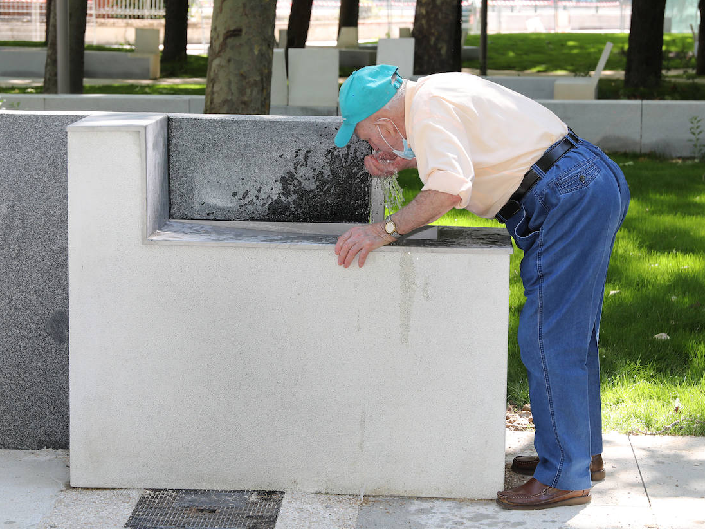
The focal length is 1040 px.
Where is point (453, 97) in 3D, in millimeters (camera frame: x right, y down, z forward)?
(326, -538, 3362)

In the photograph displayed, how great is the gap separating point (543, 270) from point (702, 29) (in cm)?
1873

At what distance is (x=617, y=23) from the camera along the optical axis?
49.0 m

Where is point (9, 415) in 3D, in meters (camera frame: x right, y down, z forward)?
(-1.38, 0.61, 4.15)

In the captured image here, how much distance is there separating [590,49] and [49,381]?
87.0ft

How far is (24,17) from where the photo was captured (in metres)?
36.7

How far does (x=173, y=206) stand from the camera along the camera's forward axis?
160 inches

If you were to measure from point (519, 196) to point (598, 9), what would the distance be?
5081 centimetres

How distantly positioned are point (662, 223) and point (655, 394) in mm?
3589

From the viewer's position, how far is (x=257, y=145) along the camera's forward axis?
4.06 metres

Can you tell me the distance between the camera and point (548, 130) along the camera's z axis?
3.47 meters

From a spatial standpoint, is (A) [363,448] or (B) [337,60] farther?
(B) [337,60]

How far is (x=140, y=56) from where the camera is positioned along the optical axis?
21.1m

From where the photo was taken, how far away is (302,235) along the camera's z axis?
379cm

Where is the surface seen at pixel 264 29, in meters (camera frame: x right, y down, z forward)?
(-0.67, -1.78, 7.85)

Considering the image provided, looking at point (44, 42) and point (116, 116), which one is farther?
point (44, 42)

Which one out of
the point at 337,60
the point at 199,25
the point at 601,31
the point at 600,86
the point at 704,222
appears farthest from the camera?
the point at 601,31

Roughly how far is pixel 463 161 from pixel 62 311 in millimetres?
1766

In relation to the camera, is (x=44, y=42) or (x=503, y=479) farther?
(x=44, y=42)

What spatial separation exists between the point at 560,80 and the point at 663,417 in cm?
982

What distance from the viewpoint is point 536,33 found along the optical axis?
38.4 m

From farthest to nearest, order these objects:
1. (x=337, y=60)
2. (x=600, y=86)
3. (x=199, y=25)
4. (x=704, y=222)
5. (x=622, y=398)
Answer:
(x=199, y=25)
(x=600, y=86)
(x=337, y=60)
(x=704, y=222)
(x=622, y=398)

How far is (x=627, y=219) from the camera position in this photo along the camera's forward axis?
8.31m
